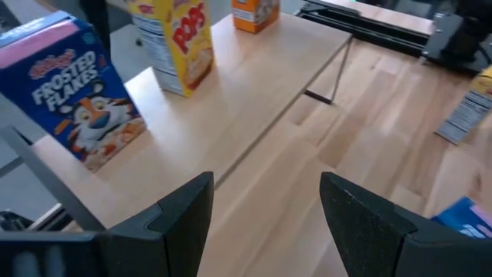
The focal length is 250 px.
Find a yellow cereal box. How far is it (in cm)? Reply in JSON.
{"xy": [171, 21], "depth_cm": 23.6}
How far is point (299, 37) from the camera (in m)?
0.374
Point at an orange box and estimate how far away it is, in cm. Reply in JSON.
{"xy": [255, 12], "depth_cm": 35.4}
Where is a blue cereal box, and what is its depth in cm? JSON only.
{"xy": [60, 81], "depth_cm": 18.3}
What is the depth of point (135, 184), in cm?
23.5
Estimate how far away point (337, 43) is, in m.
0.362
